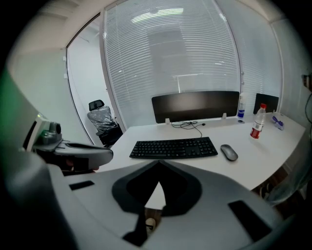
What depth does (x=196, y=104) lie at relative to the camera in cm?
54.5

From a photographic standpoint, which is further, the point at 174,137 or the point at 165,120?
the point at 165,120

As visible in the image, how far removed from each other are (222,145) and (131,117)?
77.4cm

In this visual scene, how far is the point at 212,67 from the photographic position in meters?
0.427

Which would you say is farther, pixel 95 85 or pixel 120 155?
pixel 95 85

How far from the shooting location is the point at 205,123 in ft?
1.820

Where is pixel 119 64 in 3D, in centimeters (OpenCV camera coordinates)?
(-35.6, -55.7, 52.2)

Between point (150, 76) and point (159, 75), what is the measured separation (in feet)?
0.229

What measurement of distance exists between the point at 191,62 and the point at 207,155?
656 millimetres

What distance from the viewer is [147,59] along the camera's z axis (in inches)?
19.19

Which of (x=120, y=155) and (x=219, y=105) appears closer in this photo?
(x=120, y=155)

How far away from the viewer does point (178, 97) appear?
544 mm

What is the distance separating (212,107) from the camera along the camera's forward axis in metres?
0.531

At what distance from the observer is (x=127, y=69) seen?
0.538 m

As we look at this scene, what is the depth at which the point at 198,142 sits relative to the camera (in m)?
0.356

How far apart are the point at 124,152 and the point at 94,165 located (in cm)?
35.4

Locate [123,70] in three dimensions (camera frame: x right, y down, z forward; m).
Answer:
(-0.310, -0.490, 0.546)
